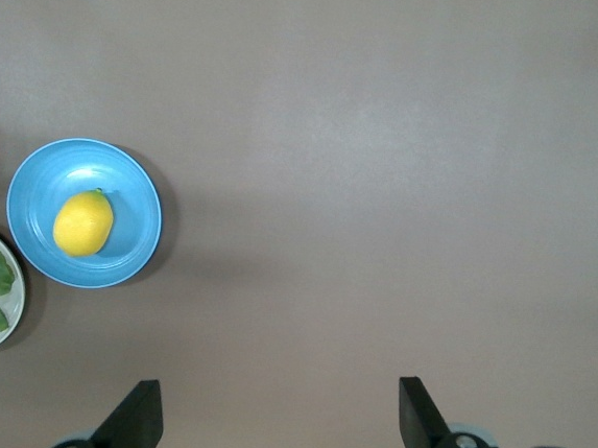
### The lemon within 36 in of the fingers' ends?
A. Yes
B. No
A

